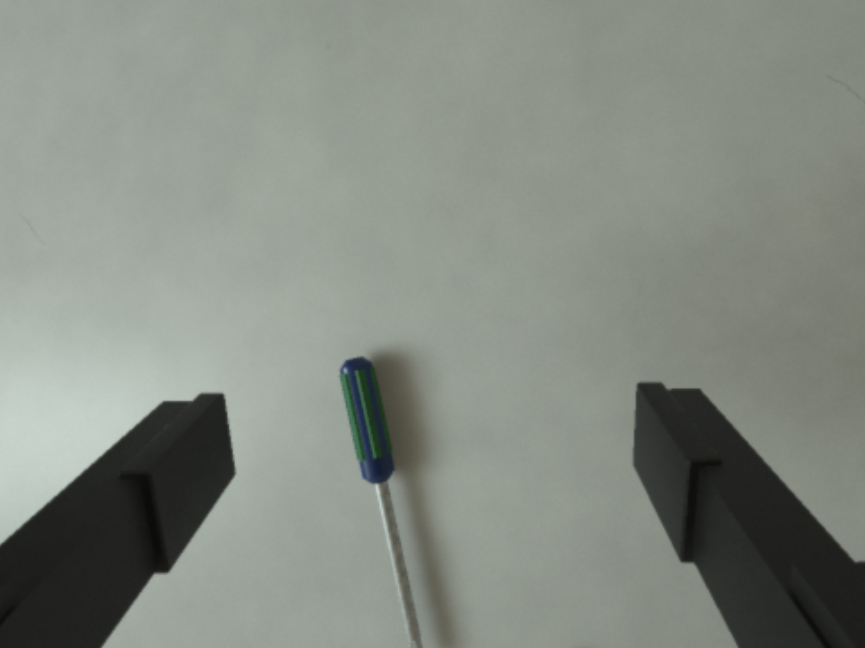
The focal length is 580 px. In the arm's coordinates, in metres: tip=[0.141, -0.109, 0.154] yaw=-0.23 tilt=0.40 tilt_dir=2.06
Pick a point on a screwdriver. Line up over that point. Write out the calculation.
Screwdriver: pixel (376, 471)
Where the gripper would land: (494, 389)
Offset right in the picture ≈ -0.043 m
Offset up in the picture ≈ -0.030 m
Picture right, in the arm's axes = (cos(yaw), sin(yaw)) = (cos(-0.23), sin(-0.23)) = (0.974, -0.228)
Picture up, in the arm's axes = (-sin(yaw), cos(yaw)) = (0.228, 0.974)
Move = offset right × picture right + offset up × picture up = -0.043 × (0.974, -0.228) + (-0.030) × (0.228, 0.974) = (-0.049, -0.019) m
New position = tip + move = (0.141, -0.109) + (-0.049, -0.019) = (0.092, -0.128) m
Length of the move = √((-0.049)² + (-0.019)²) = 0.053 m
Lined up before the move (within 0.02 m)? 0.053 ≥ 0.02, so no
